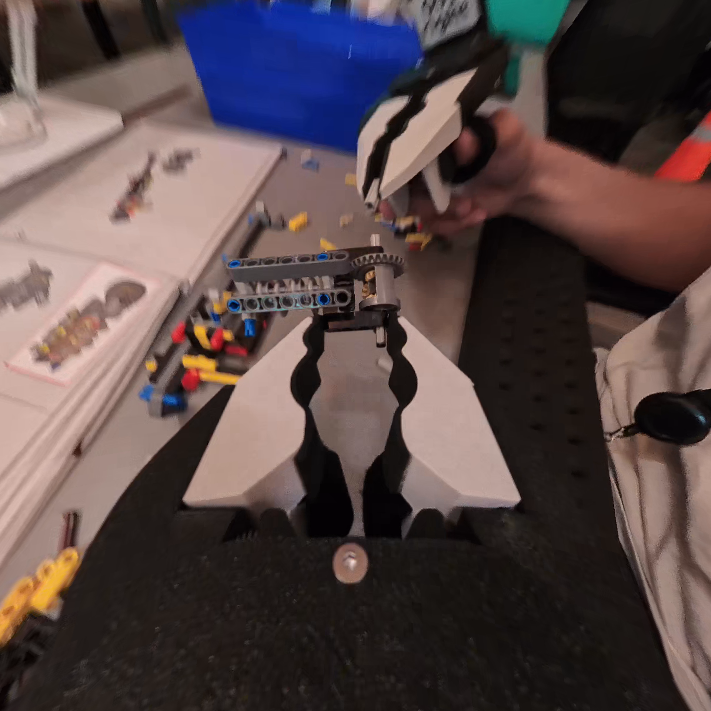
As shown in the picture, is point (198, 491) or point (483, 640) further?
point (198, 491)

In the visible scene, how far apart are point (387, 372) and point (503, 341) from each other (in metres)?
0.093

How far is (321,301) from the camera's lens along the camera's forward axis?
0.137 metres

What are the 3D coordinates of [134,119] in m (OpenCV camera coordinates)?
(-0.309, -0.331, 0.418)

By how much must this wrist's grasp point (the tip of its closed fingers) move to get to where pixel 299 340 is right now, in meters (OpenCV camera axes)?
(-0.022, 0.009, -0.037)

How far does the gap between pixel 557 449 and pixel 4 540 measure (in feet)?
1.005

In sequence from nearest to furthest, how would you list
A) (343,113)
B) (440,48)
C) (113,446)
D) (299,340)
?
(299,340) < (113,446) < (440,48) < (343,113)

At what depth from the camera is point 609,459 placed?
226 mm

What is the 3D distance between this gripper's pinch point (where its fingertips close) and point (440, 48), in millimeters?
228

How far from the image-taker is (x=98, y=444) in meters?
0.182

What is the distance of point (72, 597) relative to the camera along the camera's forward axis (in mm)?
49

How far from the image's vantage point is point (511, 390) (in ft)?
0.676

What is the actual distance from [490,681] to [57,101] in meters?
0.697

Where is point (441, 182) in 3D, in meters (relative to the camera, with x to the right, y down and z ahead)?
(0.055, -0.110, 0.191)

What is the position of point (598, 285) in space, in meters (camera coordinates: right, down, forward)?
(0.287, -0.083, 0.351)

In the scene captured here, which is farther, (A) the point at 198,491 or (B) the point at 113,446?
(B) the point at 113,446

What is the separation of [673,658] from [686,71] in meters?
1.173

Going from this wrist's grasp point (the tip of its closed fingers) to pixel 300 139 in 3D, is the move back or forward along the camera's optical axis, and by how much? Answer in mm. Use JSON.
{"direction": "forward", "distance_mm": 265}

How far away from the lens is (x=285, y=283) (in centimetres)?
14.0

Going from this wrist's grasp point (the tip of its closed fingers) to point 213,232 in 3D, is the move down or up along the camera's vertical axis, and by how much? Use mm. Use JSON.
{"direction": "up", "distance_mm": 107}

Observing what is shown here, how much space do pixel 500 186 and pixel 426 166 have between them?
0.398 feet

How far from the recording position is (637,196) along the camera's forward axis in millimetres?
281

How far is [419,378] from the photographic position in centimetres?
9.7

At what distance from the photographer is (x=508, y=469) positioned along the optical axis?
69 millimetres

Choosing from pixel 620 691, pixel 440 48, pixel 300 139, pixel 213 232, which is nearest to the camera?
pixel 620 691

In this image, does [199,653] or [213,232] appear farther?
[213,232]

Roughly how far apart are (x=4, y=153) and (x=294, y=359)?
19.51 inches
